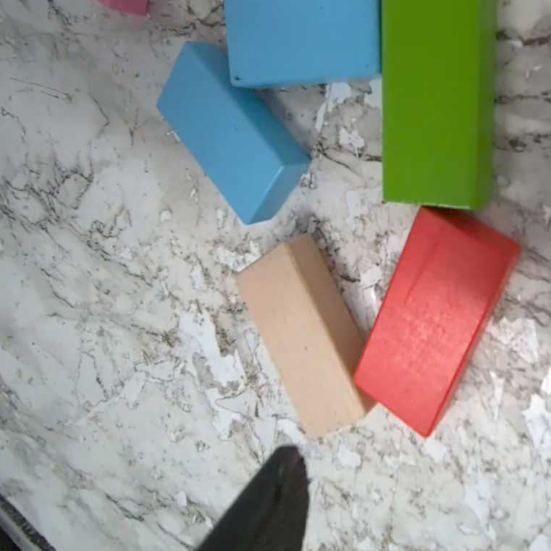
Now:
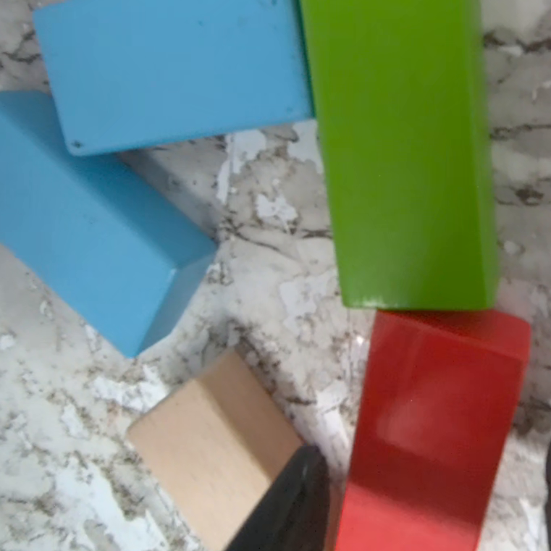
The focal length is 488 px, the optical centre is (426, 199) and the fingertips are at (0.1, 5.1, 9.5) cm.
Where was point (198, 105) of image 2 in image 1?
[311, 61]
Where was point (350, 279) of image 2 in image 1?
[387, 182]
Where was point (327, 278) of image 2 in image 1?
[377, 191]
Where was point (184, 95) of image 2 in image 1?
[304, 53]
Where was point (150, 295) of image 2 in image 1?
[264, 182]
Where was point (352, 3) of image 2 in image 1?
[413, 5]
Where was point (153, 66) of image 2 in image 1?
[288, 33]
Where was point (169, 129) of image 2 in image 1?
[291, 75]
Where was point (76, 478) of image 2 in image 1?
[193, 320]
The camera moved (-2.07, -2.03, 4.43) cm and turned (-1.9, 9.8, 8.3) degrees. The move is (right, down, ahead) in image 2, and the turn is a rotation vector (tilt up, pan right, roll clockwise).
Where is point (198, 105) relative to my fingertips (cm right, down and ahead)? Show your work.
Same point in image 1: (311, 61)
Lens distortion: small, but non-square pixels can throw off triangulation
Depth ≈ 9.3 cm
Right of the camera = (x − centre x) × depth / focal length = (198 − 426) × 9.3 / 488 = -4.3 cm
Down from the camera = (y − centre y) × depth / focal length = (105 − 199) × 9.3 / 488 = -1.8 cm
From the fingertips = (right, down, depth) − fingertips = (-4.3, -1.8, 9.3) − (0.1, 5.1, 9.5) = (-4.4, -6.9, -0.2) cm
Between the fingers? no
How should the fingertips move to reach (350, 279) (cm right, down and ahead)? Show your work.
Same point in image 1: (387, 182)
Lens distortion: small
Without the rotation = (387, 182) rotated by (1.9, -9.8, -8.3) degrees = (298, 177)
Parallax in y = 177 − 279 = -102 px
Pixels from centre = 177 − 199 = -22 px
Depth = (focal length × move down − pixels from centre × move ahead) / parallax = (488 × (-2.03) − (-22) × 4.43) / (-102) = (-990.64 − (-97.46)) / (-102) = -893.18 / (-102) = 8.8 cm
Right of the camera = (x − centre x) × depth / focal length = (350 − 426) × 8.8 / 488 = -1.4 cm
Down from the camera = (y − centre y) × depth / focal length = (279 − 199) × 8.8 / 488 = 1.4 cm
From the fingertips = (right, down, depth) − fingertips = (-1.4, 1.4, 8.8) − (0.1, 5.1, 9.5) = (-1.5, -3.7, -0.7) cm
Between the fingers? no
